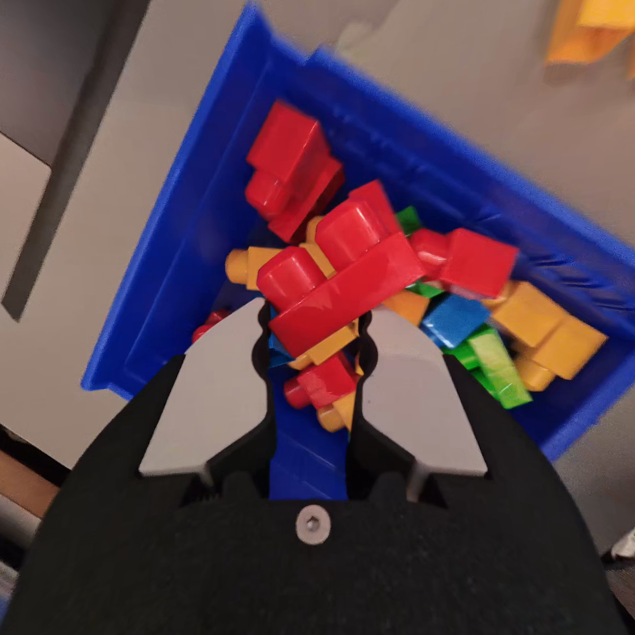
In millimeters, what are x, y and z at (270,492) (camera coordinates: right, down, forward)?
(-29, 109, 178)

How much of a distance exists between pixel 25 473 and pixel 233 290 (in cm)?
31.8

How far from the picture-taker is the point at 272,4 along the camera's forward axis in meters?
0.21

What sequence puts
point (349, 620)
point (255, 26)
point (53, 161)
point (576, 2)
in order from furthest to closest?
point (53, 161)
point (576, 2)
point (255, 26)
point (349, 620)

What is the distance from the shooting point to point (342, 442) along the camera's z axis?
0.25m

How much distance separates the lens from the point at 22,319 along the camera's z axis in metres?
0.29

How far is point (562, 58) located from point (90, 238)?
1.269ft

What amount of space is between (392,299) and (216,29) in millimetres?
238

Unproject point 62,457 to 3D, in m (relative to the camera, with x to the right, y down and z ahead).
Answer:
(-0.276, 0.153, 0.314)

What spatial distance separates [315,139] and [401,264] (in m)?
0.11

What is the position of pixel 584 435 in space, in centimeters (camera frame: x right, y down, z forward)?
(22.8, 10.1, 24.6)

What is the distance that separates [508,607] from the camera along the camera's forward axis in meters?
0.04

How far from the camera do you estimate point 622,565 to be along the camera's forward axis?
973 millimetres

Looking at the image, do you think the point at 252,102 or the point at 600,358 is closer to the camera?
the point at 252,102

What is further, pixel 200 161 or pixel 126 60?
pixel 126 60

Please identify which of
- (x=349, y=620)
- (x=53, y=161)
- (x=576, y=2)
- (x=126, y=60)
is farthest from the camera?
(x=53, y=161)

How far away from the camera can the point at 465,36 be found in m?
0.20

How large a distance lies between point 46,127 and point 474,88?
0.34 meters

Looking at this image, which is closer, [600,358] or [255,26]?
[255,26]

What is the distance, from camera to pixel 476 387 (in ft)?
0.26

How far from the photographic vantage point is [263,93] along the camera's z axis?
0.522ft

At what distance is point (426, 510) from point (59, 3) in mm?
392

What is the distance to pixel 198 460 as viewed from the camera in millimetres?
62
